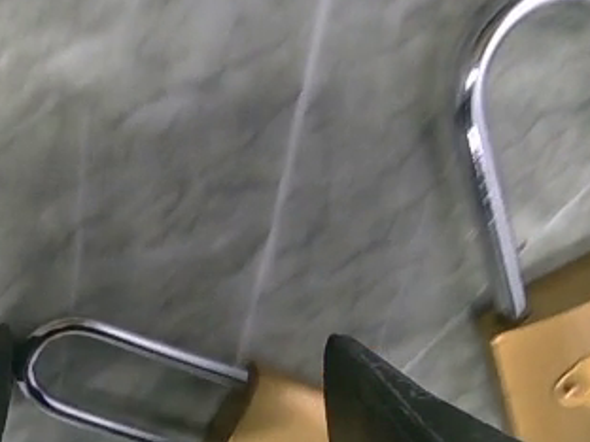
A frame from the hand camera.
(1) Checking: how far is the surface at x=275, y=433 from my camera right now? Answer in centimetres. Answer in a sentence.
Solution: The surface at x=275, y=433 lies at roughly 16.3 centimetres from the camera.
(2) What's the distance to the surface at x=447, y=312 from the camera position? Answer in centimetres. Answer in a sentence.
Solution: The surface at x=447, y=312 appears at a camera distance of 18.1 centimetres.
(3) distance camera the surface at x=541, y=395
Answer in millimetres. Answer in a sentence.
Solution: From the viewpoint of this photo, the surface at x=541, y=395 is 182 millimetres away.
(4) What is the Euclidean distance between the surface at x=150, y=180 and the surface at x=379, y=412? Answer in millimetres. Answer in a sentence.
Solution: The segment joining the surface at x=150, y=180 and the surface at x=379, y=412 has a length of 68 millimetres.
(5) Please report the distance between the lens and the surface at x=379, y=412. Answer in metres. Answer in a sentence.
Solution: The surface at x=379, y=412 appears at a camera distance of 0.106 metres.
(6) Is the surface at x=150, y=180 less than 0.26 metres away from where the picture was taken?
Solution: yes
